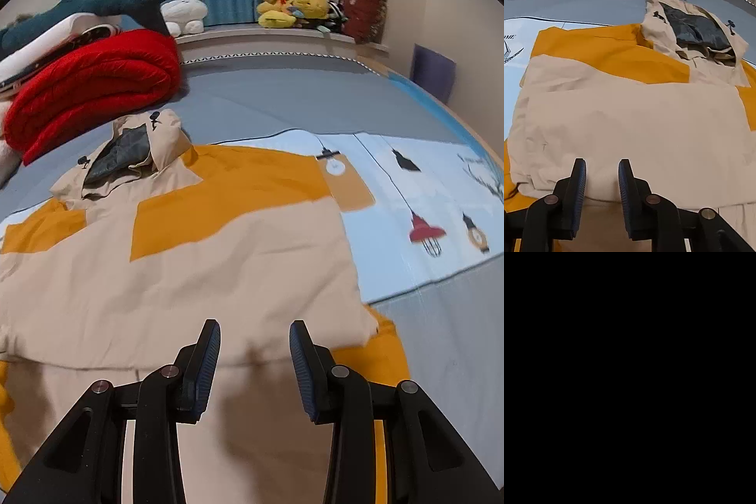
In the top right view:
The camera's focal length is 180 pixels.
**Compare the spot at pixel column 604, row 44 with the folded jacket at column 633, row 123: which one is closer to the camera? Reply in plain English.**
Between the spot at pixel column 604, row 44 and the folded jacket at column 633, row 123, the lens is nearest to the folded jacket at column 633, row 123.

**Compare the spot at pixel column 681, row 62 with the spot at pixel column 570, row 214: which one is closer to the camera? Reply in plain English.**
Between the spot at pixel column 681, row 62 and the spot at pixel column 570, row 214, the lens is nearest to the spot at pixel column 570, row 214.

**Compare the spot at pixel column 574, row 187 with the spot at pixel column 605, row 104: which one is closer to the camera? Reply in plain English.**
Between the spot at pixel column 574, row 187 and the spot at pixel column 605, row 104, the lens is nearest to the spot at pixel column 574, row 187.

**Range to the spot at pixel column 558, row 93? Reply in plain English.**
The range from the camera to the spot at pixel column 558, row 93 is 21.3 cm.

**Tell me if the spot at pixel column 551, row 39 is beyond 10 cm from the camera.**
Yes.

